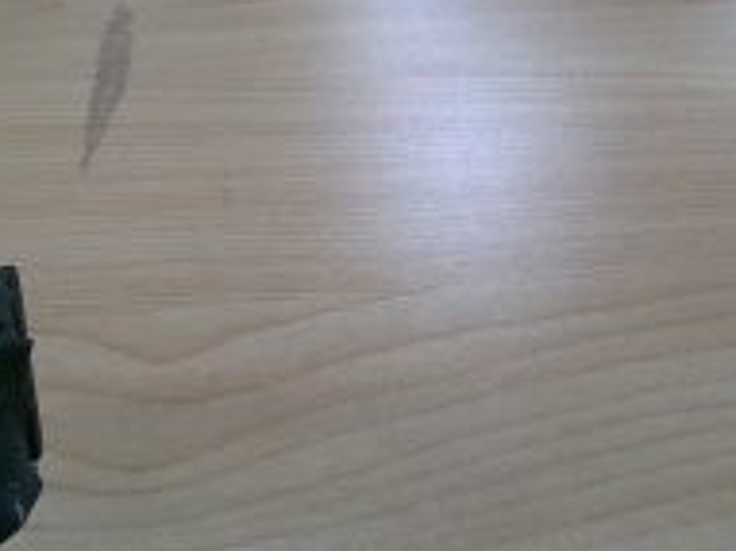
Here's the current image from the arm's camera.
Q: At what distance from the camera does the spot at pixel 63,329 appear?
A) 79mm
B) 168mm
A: B)
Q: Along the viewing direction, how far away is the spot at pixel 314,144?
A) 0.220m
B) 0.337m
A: A)
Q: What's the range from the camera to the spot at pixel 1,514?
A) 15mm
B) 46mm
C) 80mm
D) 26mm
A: C)
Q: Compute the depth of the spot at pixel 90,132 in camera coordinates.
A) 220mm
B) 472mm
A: A)
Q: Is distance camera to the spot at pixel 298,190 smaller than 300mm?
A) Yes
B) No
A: A)
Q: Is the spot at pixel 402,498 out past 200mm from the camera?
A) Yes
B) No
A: B)
